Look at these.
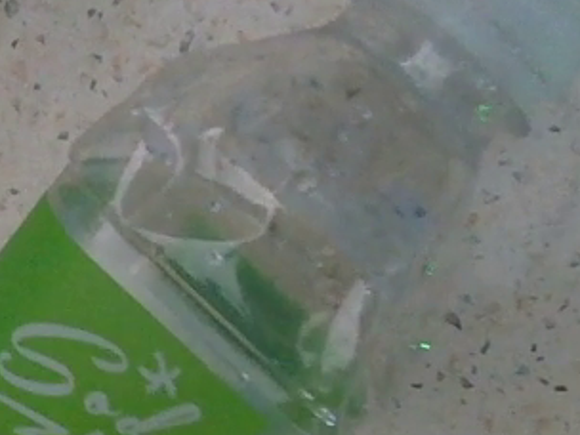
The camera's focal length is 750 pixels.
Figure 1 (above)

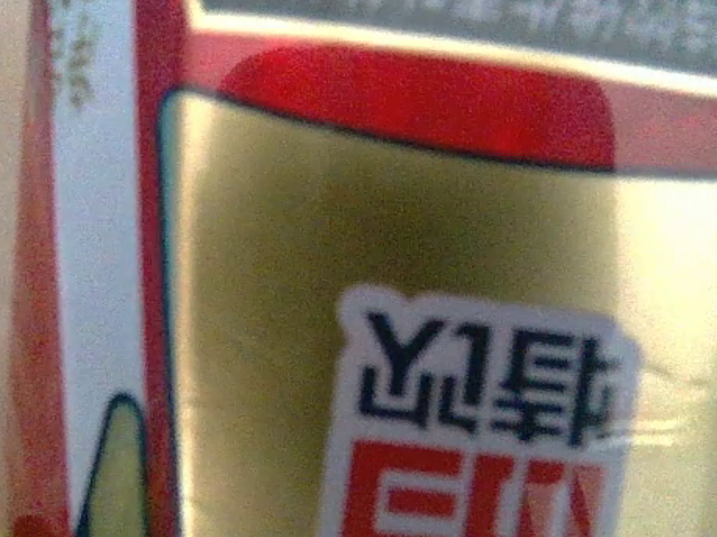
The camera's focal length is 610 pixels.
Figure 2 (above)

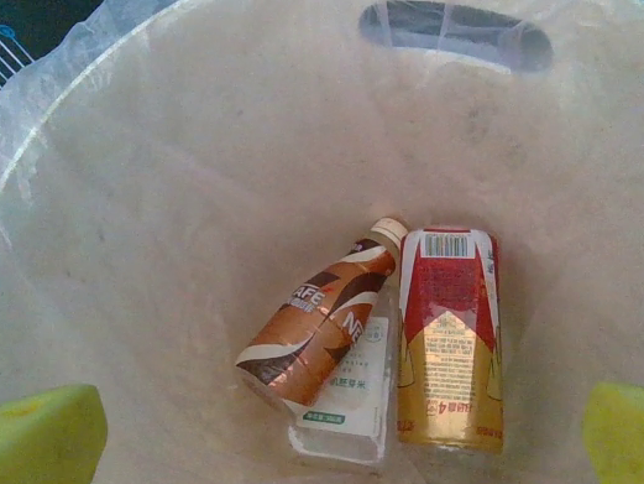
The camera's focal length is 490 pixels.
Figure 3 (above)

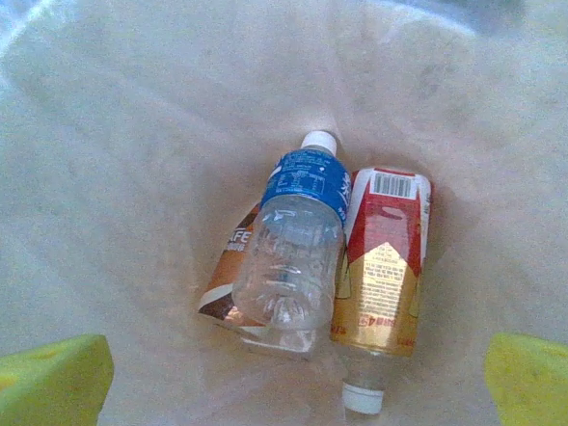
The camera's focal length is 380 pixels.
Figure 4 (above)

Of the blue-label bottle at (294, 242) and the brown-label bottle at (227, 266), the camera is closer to the blue-label bottle.
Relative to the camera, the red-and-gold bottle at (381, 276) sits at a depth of 274 millimeters.
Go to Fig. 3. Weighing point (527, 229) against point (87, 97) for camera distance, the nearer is point (87, 97).
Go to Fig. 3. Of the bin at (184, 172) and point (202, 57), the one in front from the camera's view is point (202, 57).
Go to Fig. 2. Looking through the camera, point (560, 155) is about 54 millimeters away.
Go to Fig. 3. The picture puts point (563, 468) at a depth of 248 millimeters.
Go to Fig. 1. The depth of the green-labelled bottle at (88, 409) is 90 millimeters.
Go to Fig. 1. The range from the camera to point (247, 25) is 142 millimeters.
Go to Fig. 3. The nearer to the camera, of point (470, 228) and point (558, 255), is point (558, 255).
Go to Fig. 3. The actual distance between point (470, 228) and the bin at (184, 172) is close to 189 millimeters.
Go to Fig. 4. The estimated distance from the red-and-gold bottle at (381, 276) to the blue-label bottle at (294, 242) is 75 millimeters.
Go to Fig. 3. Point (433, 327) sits 302 millimeters from the camera.
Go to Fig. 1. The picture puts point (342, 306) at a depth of 92 millimeters.
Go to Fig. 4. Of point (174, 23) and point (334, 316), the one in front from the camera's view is point (174, 23).
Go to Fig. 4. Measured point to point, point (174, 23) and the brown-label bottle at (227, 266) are 176 millimeters apart.
